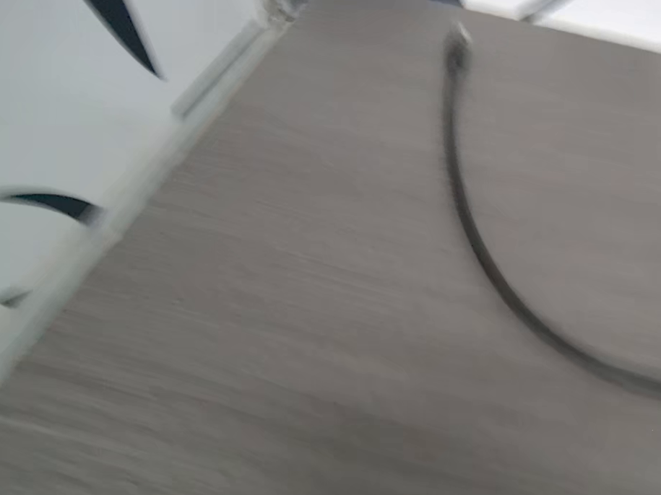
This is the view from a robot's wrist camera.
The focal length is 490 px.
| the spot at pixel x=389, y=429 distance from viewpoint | 185 mm |
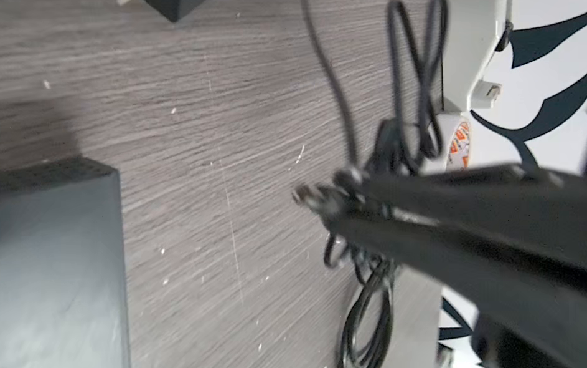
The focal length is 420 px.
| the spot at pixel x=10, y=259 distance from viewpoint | 103 mm |
